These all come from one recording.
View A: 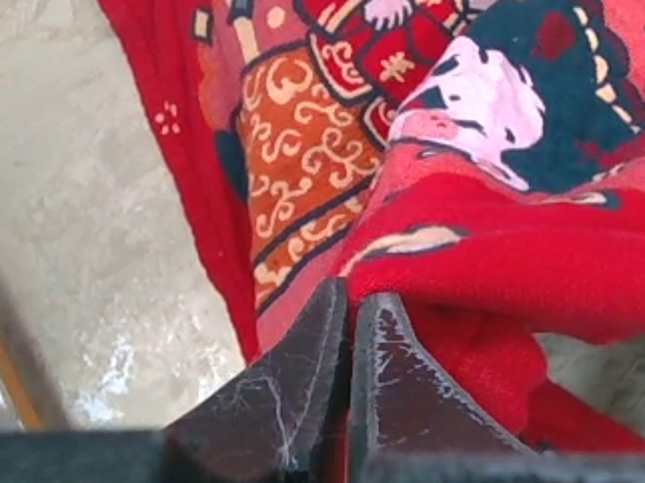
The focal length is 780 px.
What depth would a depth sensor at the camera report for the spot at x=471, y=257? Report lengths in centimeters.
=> 15.2
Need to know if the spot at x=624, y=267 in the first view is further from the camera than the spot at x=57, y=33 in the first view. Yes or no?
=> no
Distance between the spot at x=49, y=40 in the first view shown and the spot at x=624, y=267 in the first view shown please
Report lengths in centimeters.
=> 47.9
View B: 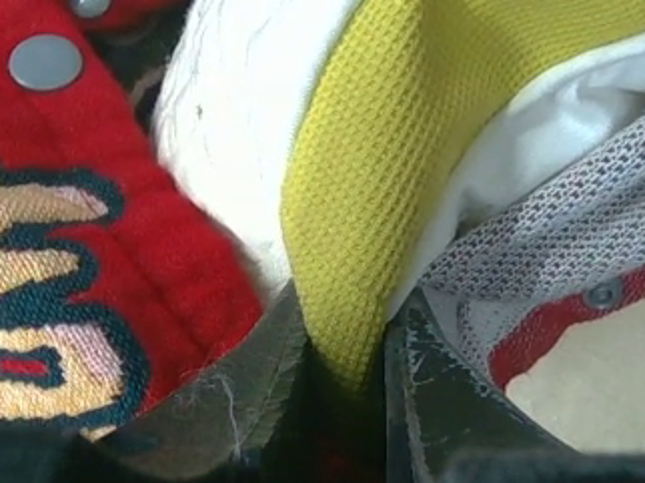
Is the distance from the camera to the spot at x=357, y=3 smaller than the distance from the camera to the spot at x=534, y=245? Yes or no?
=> yes
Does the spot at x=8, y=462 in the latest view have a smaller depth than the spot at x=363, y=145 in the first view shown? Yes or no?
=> yes
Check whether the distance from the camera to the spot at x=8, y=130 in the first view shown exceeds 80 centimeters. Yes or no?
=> no
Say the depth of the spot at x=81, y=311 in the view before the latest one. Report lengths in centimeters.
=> 52.0
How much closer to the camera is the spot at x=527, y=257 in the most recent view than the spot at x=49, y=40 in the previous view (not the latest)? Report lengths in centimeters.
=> 41.3
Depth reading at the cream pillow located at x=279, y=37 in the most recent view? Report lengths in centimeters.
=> 12.4
